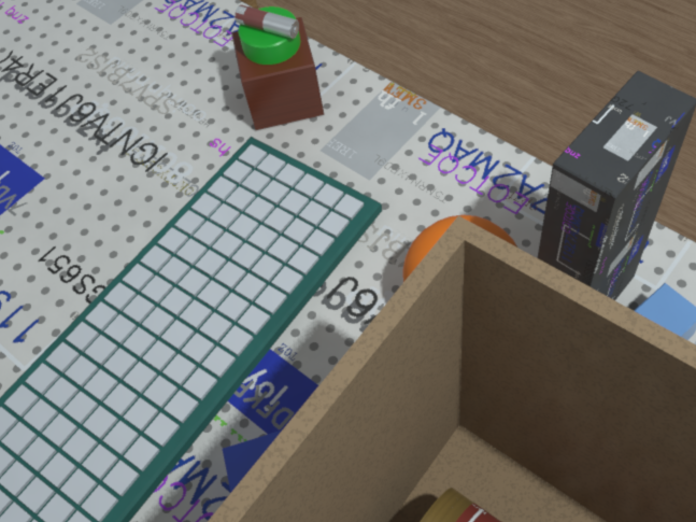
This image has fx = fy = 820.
How far off is the cube at [281, 85] from whoever took this picture? Answer: 25.6 inches
What is the depth value of the box at [614, 184]? Answer: 15.7 inches
Next: the point at [503, 497] or the cylinder at [268, 42], which is closer to the camera? Answer: the point at [503, 497]
Depth check: is the point at [476, 341] in front of the point at [446, 463] from the camera's point of view? Answer: yes
Any idea how far the cylinder at [268, 42] is from the cube at [281, 85]? Answer: 1.4 inches
How far into the scene is the point at [111, 296], counting from the camera? Answer: 23.4 inches
